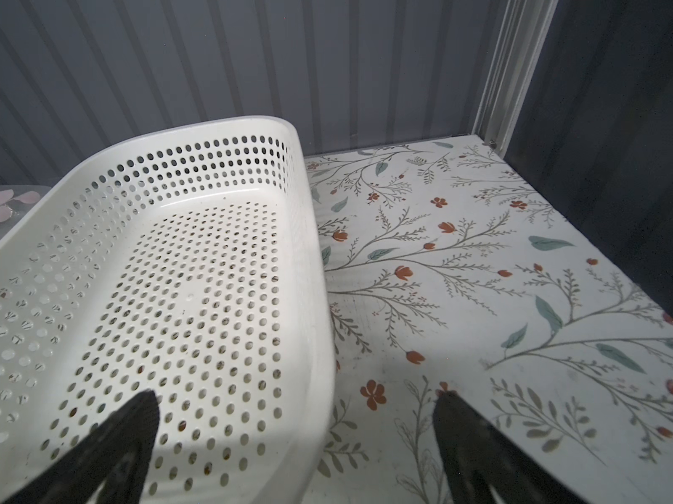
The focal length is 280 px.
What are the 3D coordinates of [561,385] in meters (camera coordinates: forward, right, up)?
(0.196, 0.137, -0.077)

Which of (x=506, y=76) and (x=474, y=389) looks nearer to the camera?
(x=474, y=389)

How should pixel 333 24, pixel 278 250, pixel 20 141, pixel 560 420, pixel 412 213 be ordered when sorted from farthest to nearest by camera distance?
pixel 20 141
pixel 333 24
pixel 412 213
pixel 278 250
pixel 560 420

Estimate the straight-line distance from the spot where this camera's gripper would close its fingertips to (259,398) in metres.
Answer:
0.104

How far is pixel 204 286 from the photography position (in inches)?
9.72

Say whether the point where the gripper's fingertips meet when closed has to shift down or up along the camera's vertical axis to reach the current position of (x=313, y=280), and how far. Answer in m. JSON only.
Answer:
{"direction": "up", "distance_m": 0.036}

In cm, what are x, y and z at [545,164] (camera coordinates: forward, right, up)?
(37.2, 24.5, 9.7)

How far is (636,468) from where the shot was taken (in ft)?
0.556

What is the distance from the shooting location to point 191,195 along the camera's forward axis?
1.107 feet

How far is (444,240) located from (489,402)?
138 millimetres

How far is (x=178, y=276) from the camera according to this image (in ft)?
0.845

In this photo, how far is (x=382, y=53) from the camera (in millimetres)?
378

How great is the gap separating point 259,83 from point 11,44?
12.74 inches

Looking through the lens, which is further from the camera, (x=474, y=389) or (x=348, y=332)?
(x=348, y=332)

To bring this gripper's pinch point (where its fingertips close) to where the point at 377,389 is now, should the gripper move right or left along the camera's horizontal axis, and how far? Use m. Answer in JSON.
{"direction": "right", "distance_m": 0.038}

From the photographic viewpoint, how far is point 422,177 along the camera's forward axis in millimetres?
364

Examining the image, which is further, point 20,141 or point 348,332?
point 20,141

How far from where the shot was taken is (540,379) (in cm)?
19.9

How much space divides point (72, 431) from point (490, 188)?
0.425 metres

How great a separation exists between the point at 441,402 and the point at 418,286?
15.7cm

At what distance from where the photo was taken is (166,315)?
8.86 inches

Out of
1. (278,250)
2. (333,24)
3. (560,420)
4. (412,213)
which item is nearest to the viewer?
(560,420)

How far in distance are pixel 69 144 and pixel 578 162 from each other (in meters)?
0.685

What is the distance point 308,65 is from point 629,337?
1.314 feet

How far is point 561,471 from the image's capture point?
0.549 ft

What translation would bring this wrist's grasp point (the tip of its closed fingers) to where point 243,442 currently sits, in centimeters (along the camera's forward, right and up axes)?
(7.2, -4.4, -5.9)

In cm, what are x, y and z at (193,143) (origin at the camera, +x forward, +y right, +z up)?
(31.1, -16.9, 11.9)
